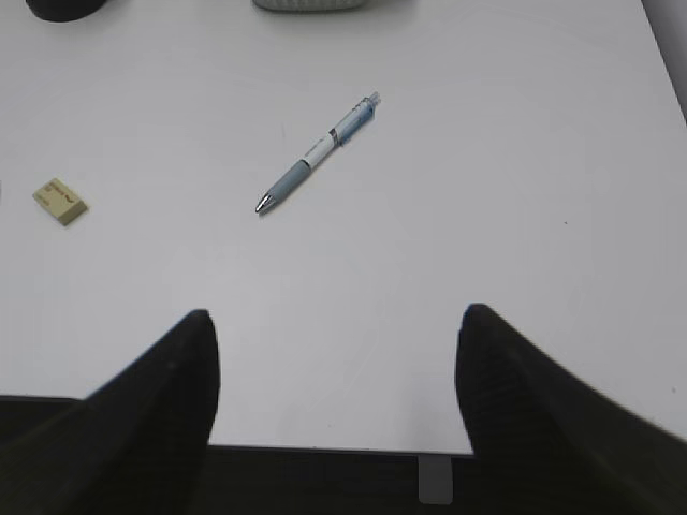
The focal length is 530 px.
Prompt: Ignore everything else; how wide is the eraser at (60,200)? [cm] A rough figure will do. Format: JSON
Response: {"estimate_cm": 2}

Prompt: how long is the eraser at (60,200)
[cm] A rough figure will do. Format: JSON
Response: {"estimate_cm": 3}

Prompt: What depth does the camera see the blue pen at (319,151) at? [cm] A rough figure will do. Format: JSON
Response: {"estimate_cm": 40}

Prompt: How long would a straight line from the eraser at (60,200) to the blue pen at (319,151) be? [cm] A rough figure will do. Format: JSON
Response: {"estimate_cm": 19}

